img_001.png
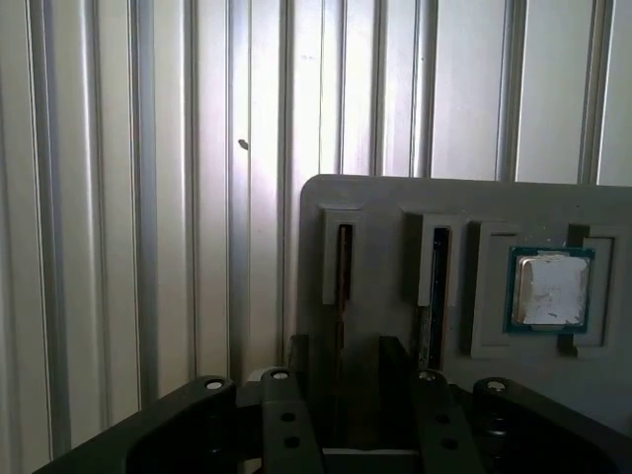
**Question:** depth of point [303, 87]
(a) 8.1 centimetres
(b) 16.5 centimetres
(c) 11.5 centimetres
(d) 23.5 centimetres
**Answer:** b

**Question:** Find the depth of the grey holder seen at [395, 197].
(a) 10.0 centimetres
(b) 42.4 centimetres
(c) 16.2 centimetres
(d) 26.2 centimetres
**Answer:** c

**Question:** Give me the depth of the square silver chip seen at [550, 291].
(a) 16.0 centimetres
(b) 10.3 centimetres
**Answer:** a

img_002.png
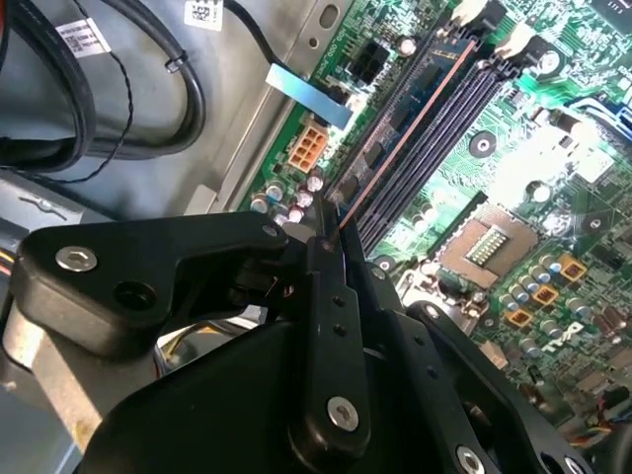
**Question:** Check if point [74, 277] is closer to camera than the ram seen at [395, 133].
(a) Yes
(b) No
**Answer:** a

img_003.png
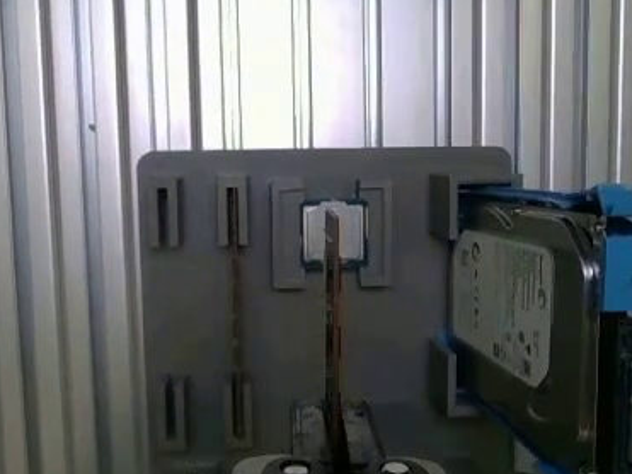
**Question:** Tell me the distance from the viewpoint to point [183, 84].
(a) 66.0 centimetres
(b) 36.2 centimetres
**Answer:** b

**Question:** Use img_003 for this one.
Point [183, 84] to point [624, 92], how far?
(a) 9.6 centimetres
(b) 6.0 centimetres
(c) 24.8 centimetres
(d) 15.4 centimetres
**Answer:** c

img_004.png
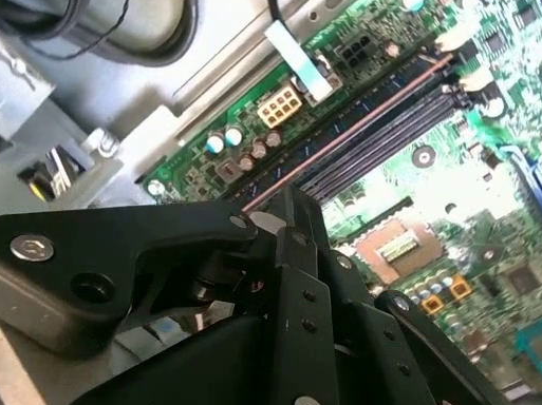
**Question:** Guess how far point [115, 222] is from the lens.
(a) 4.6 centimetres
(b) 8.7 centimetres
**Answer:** b

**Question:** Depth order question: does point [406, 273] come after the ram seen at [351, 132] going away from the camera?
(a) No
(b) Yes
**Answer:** b

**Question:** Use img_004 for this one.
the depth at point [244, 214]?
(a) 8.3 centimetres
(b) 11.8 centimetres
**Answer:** b

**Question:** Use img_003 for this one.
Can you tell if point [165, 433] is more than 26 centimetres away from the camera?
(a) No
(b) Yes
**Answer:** b

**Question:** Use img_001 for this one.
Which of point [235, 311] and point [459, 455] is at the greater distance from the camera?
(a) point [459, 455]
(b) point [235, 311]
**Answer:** b

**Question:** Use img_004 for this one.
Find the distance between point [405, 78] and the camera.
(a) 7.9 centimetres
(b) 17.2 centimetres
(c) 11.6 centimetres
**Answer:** b

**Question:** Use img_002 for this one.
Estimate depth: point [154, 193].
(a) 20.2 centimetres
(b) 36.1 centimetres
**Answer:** a

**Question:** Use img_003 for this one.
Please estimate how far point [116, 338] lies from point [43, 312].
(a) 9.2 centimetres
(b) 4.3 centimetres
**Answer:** b

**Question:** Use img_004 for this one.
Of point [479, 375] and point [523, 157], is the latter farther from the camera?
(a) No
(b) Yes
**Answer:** b

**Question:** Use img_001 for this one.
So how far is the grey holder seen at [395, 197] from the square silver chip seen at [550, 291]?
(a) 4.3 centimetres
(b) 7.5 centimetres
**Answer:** b

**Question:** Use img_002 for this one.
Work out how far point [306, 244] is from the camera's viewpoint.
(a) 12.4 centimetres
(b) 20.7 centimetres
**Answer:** a

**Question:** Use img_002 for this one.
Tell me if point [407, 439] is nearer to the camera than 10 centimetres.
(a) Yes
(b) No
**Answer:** a

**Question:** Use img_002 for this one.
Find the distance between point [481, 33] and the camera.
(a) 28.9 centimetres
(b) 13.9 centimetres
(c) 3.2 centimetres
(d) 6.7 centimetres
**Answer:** b

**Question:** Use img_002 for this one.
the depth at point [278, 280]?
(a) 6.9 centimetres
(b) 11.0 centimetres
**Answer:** b

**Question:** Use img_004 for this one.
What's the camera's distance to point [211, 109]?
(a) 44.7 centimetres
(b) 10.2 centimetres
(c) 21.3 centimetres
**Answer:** c

